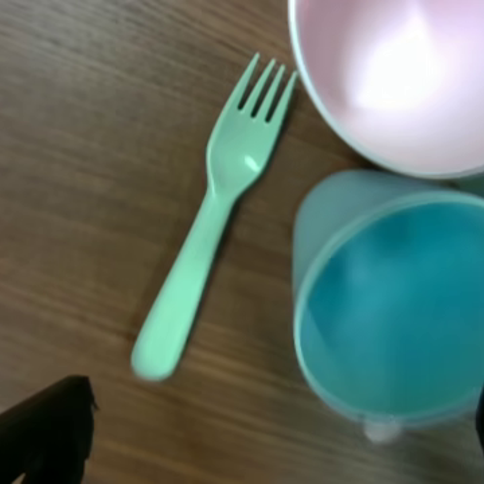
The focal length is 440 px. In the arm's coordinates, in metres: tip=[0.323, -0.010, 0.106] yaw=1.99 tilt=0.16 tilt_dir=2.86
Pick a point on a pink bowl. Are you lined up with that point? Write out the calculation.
Pink bowl: pixel (441, 78)
Spot straight below the gripper: (261, 236)
Offset right in the image ≈ 0.069 m
Offset up in the image ≈ 0.069 m
Image right, in the arm's axes = (cos(yaw), sin(yaw)) = (cos(1.99), sin(1.99)) = (-0.407, 0.913)
Image up, in the arm's axes = (-sin(yaw), cos(yaw)) = (-0.913, -0.407)
Move = offset right × image right + offset up × image up = 0.069 × (-0.407, 0.913) + 0.069 × (-0.913, -0.407) = (-0.091, 0.035) m
Target = tip + move = (0.323, -0.010) + (-0.091, 0.035) = (0.232, 0.025) m
Distance to move = √((-0.091)² + 0.035²) = 0.097 m
Lined up (within 0.02 m)? 0.097 ≥ 0.02, so no
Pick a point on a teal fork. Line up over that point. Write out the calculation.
Teal fork: pixel (244, 135)
Spot straight below the gripper: (261, 236)
Offset right in the image ≈ -0.008 m
Offset up in the image ≈ 0.046 m
Image right, in the arm's axes = (cos(yaw), sin(yaw)) = (cos(1.99), sin(1.99)) = (-0.407, 0.913)
Image up, in the arm's axes = (-sin(yaw), cos(yaw)) = (-0.913, -0.407)
Move = offset right × image right + offset up × image up = -0.008 × (-0.407, 0.913) + 0.046 × (-0.913, -0.407) = (-0.039, -0.026) m
Target = tip + move = (0.323, -0.010) + (-0.039, -0.026) = (0.284, -0.036) m
Distance to move = √((-0.039)² + (-0.026)²) = 0.047 m
Already lined up (within 0.02 m)? 0.047 ≥ 0.02, so no
